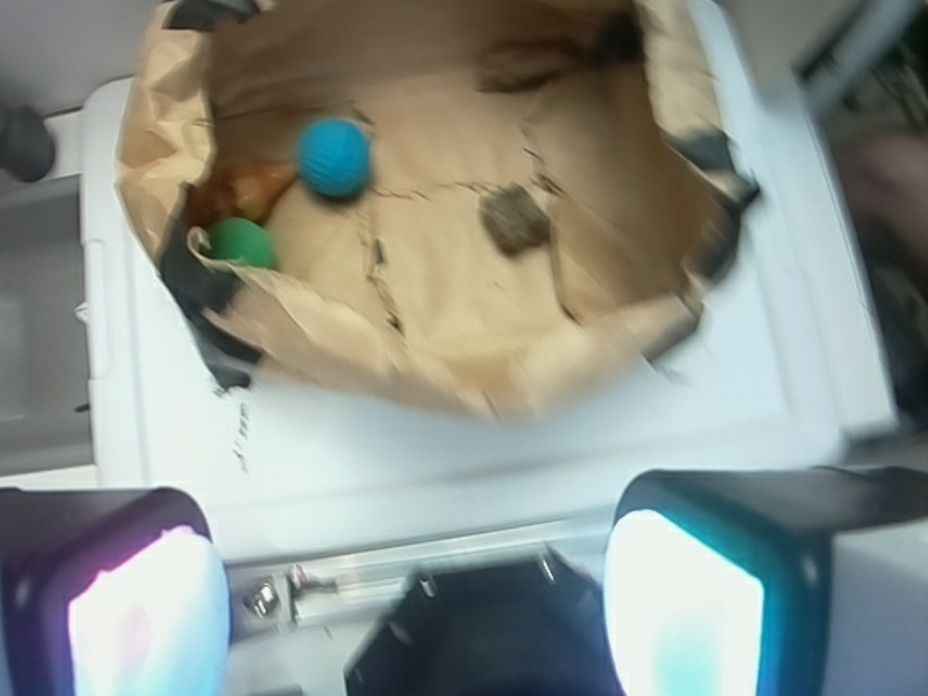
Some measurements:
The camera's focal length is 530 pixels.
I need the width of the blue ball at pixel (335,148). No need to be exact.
37 millimetres
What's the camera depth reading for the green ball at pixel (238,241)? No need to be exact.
272 millimetres
